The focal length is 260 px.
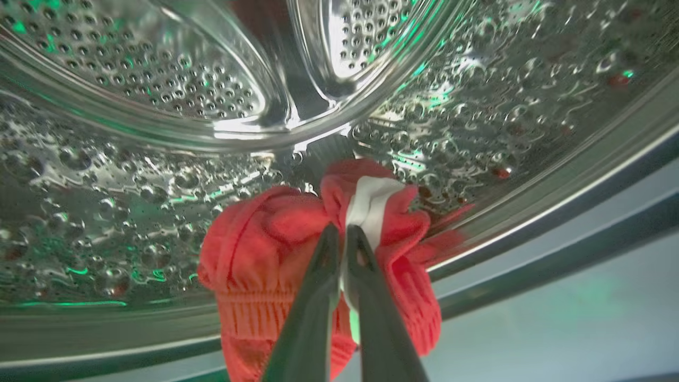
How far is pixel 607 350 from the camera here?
368mm

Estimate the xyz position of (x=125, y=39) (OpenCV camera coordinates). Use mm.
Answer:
(-173, -135, 199)

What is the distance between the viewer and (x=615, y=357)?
362 millimetres

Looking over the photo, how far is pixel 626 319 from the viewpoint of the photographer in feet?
1.26

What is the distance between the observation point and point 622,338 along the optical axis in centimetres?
37.2

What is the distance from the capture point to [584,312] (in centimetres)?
39.2

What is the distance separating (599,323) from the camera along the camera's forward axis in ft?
1.26

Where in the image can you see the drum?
(158, 79)

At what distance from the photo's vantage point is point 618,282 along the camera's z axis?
41.0cm

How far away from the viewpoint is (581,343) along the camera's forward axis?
37.2cm
